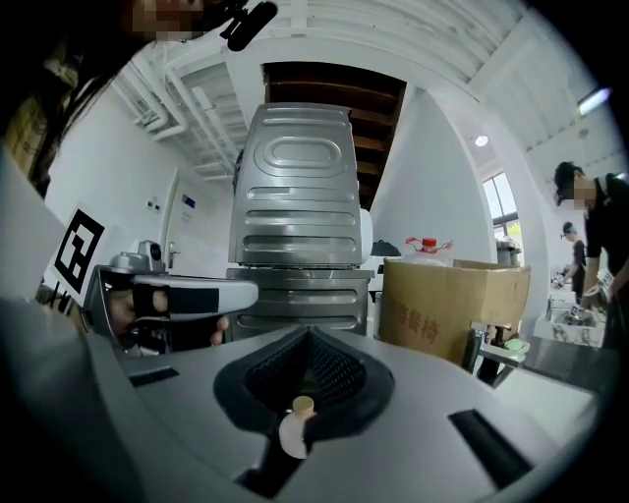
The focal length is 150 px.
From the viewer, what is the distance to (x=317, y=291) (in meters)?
0.48

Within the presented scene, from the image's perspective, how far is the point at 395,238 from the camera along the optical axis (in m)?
1.37

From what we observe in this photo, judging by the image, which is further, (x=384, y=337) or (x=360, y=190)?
(x=360, y=190)

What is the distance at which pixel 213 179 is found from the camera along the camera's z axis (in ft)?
6.56

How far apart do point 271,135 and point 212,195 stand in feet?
7.97

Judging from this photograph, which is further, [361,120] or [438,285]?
[361,120]

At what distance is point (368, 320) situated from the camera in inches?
19.33

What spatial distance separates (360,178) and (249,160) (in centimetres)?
141.2

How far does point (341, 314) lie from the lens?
0.47 metres

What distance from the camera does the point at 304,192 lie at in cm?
50.3

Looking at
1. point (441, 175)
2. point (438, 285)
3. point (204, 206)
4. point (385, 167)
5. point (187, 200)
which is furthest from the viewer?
point (204, 206)

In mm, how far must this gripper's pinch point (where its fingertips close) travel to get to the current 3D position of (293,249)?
389

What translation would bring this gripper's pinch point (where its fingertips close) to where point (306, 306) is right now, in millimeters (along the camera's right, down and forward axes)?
(-18, 116, 359)

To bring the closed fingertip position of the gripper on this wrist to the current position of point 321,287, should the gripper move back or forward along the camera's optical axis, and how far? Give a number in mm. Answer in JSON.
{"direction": "forward", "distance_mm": 370}

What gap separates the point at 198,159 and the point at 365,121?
2285mm

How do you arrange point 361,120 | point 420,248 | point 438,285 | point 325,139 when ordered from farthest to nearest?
point 361,120 > point 420,248 > point 325,139 > point 438,285

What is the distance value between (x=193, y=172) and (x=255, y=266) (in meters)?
2.34

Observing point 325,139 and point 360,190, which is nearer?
point 325,139

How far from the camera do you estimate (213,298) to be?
0.10 metres

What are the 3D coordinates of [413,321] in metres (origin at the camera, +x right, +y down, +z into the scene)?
(0.391, 0.266, 0.490)

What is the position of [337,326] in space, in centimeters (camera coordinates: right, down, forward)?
(8.1, 24.6, 46.9)

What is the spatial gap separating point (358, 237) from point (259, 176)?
1.384ft

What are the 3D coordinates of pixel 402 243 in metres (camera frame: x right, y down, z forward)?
(0.834, -0.102, 1.275)

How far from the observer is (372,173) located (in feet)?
4.75

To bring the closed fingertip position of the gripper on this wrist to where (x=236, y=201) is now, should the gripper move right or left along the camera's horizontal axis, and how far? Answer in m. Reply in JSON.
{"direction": "left", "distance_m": 0.269}

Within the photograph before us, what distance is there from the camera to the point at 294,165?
509mm
